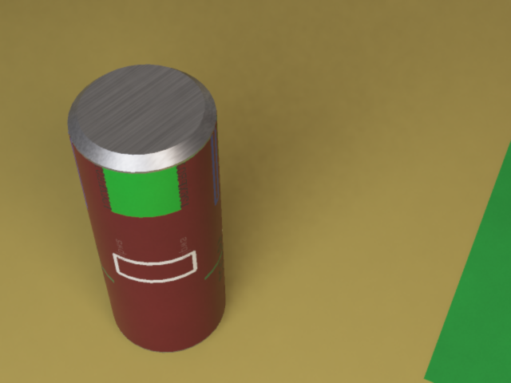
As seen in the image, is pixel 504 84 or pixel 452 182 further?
pixel 504 84

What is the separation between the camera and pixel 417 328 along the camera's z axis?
394mm

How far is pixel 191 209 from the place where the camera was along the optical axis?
0.309 metres

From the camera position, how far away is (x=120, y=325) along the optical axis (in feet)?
1.250

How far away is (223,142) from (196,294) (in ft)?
0.445

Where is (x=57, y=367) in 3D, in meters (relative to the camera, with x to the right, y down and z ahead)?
(-0.089, 0.080, 0.381)

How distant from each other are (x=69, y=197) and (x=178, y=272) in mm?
132

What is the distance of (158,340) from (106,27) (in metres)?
0.237

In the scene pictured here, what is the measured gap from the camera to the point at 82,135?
0.290 m

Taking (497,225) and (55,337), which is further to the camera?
(497,225)

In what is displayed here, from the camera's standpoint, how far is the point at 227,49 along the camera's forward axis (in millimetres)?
517

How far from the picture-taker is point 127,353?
38.6 centimetres

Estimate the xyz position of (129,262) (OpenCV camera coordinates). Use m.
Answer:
(-0.049, 0.028, 0.328)

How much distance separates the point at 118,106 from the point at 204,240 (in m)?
0.066

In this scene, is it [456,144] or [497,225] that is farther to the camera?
[456,144]

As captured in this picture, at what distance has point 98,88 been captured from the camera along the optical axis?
0.304 meters

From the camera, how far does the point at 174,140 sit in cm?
28.8

